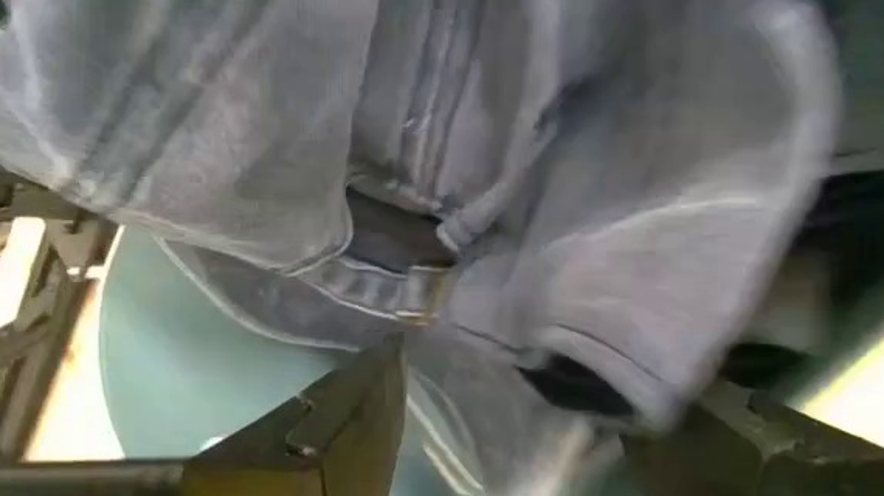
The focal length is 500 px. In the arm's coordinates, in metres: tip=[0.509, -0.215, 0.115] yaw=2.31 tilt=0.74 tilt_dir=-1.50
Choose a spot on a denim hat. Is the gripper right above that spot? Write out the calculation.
Denim hat: pixel (473, 186)
Spot straight below the gripper: (513, 349)
Error right in the image ≈ -0.010 m
Error up in the image ≈ 0.038 m
Image right, in the arm's axes = (cos(yaw), sin(yaw)) = (cos(2.31), sin(2.31)) = (-0.674, 0.739)
Image up, in the arm's axes = (-sin(yaw), cos(yaw)) = (-0.739, -0.674)
Move = error right × image right + error up × image up = -0.010 × (-0.674, 0.739) + 0.038 × (-0.739, -0.674) = (-0.021, -0.033) m
Goal = tip + move = (0.509, -0.215) + (-0.021, -0.033) = (0.488, -0.248) m
Distance to move = √((-0.021)² + (-0.033)²) = 0.039 m
Lined up (within 0.02 m)? 0.039 ≥ 0.02, so no
